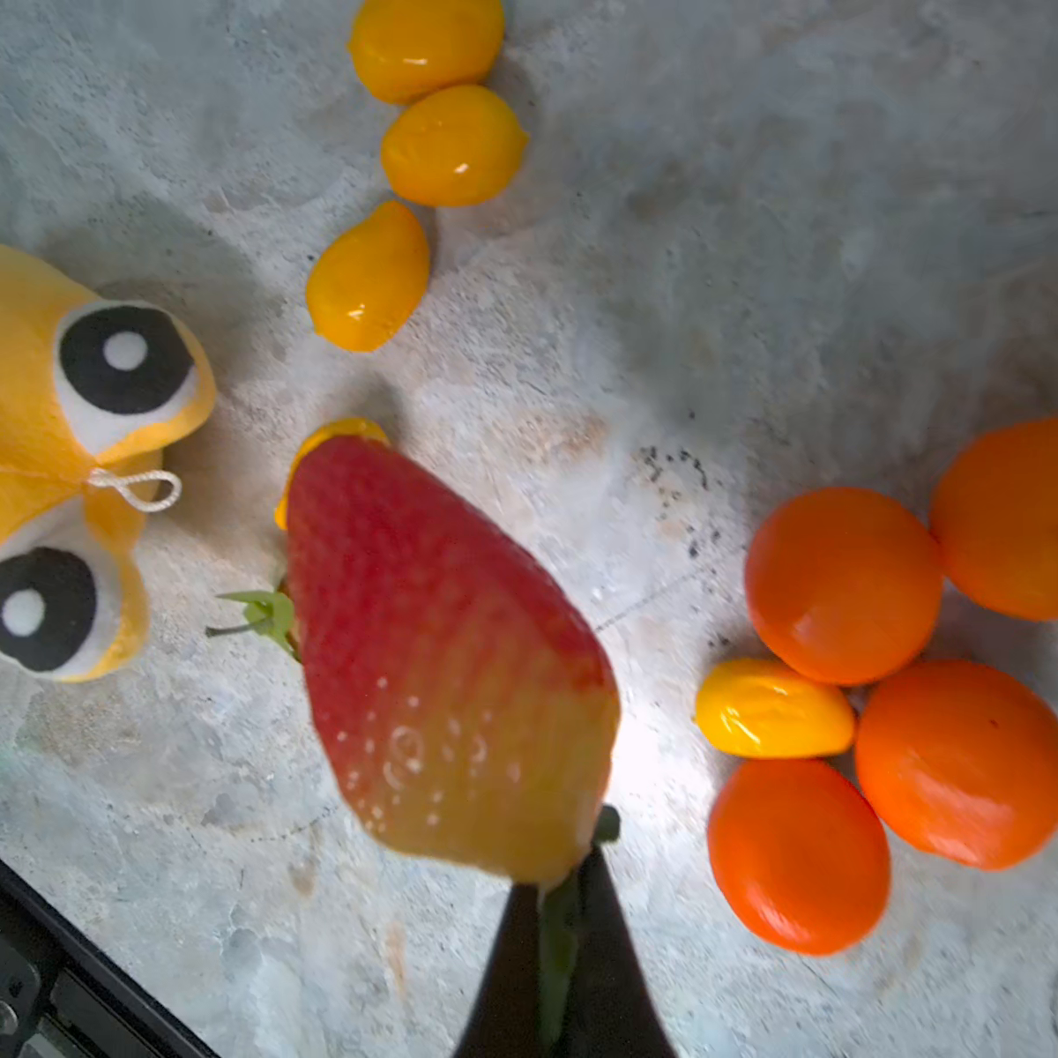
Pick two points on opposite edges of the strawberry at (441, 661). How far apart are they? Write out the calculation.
True size ≈ 3.6 cm
Edge pixels: (307, 690), (591, 630)
Apparent size = sqrt((591 - 307)^2 + (690 - 630)^2) = 290 px
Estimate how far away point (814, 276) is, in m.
0.149
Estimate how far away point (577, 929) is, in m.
0.073
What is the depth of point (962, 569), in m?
0.131
